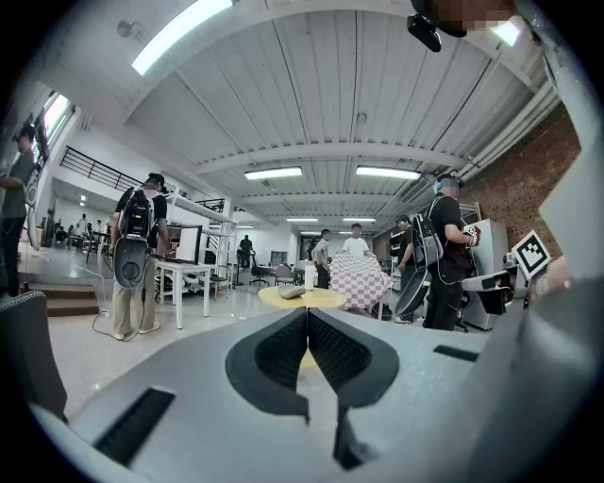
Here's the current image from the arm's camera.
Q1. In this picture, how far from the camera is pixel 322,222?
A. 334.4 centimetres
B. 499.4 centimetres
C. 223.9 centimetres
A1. B

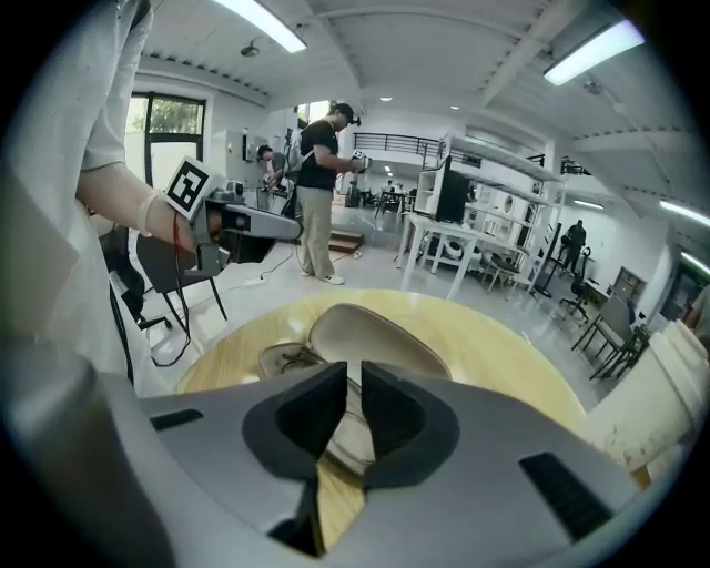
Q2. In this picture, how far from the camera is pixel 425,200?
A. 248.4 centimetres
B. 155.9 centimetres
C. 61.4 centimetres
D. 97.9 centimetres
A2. B

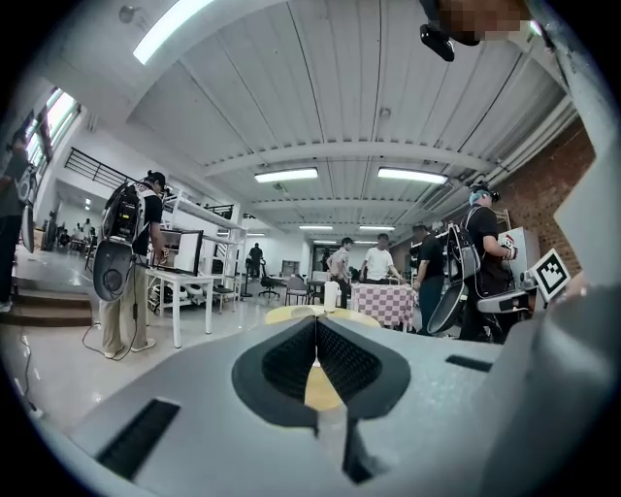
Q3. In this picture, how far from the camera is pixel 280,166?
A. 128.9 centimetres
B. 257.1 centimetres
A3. B

